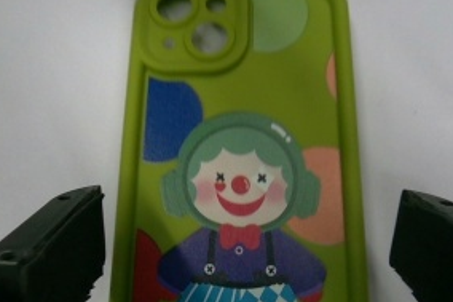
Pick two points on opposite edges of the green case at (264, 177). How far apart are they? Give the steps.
Actual span ≈ 7.4 cm
Edges: (120, 177), (359, 177)
Span in pixels = 359 − 120 = 239 px
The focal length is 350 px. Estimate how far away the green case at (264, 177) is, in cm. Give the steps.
Distance from the camera = focal length × actual span ÷ span in pixels = 350 × 7.4 ÷ 239 = 10.8 cm
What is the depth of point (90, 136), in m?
0.126
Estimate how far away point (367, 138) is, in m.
0.121
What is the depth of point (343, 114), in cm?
11.0
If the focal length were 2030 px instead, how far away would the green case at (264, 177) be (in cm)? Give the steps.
Distance from the camera = focal length × actual span ÷ span in pixels = 2030 × 7.4 ÷ 239 = 62.9 cm
